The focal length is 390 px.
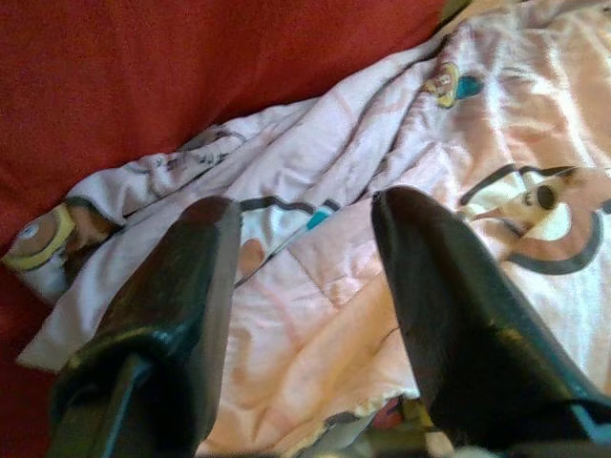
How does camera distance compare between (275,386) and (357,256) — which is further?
(357,256)

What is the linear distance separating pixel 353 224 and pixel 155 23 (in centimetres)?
23.8

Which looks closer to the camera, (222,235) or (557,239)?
(222,235)

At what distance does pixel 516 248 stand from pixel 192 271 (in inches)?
11.31

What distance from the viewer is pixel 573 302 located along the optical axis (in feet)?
0.873

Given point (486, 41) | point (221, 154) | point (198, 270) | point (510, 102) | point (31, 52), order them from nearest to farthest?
point (198, 270), point (31, 52), point (221, 154), point (510, 102), point (486, 41)

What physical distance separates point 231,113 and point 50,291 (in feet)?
0.847

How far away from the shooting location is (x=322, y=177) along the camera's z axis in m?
0.392

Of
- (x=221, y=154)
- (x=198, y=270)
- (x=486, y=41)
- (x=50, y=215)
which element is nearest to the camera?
(x=198, y=270)

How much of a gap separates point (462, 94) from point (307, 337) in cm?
39.4

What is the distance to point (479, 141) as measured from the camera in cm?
46.0

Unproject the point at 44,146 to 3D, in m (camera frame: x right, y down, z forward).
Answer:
(-0.197, -0.059, 0.293)

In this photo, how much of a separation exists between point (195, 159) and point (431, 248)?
34.4cm

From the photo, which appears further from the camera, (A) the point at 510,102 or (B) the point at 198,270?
(A) the point at 510,102

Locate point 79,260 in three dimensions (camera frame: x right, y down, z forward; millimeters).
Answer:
(-208, 35, 356)

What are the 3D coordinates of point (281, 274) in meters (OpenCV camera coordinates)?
(-0.020, 0.047, 0.356)

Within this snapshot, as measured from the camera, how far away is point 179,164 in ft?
1.245

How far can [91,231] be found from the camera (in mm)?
350

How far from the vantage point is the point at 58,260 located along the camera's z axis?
13.47 inches

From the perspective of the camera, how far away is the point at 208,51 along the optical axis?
335mm

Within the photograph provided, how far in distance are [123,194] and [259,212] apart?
127 mm

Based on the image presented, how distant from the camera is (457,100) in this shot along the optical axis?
512mm

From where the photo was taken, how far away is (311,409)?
0.256m
